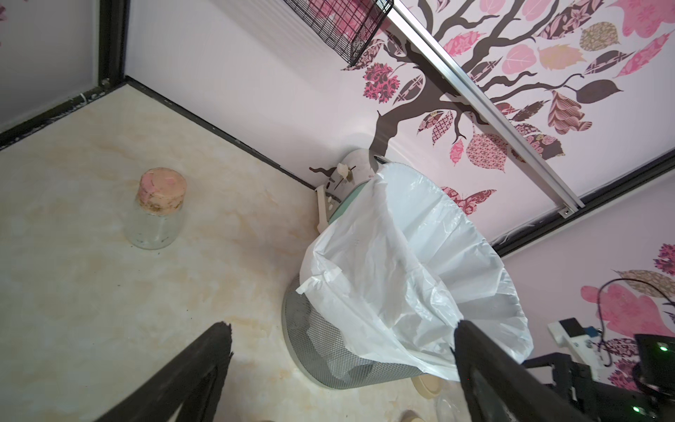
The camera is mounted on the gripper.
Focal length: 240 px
is point (x=371, y=324) further away than 10 cm from cam
Yes or no?
yes
farther from camera: point (x=329, y=152) than point (x=484, y=97)? Yes or no?
yes
Let me know the depth of point (x=443, y=307). Roughly is fine.
Approximately 20 cm.
